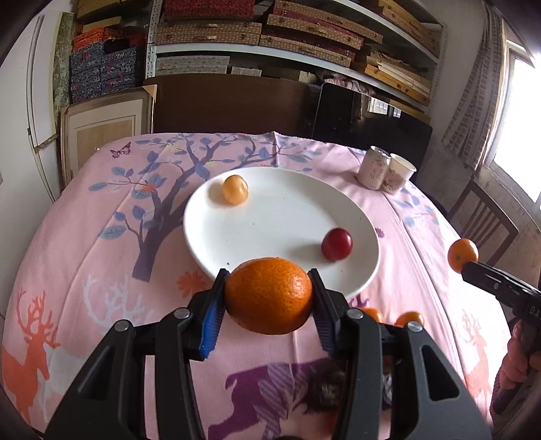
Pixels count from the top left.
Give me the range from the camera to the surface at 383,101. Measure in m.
1.044 metres

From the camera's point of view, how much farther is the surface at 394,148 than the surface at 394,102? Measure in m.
0.159 metres

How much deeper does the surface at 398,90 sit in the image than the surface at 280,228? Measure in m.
0.654 metres

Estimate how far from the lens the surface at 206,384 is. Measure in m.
0.134 metres

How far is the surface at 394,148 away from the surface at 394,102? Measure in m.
0.320 metres

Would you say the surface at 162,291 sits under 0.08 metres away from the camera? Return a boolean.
false

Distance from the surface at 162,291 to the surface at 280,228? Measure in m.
0.171 metres

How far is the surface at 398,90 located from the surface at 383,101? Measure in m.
0.143 metres

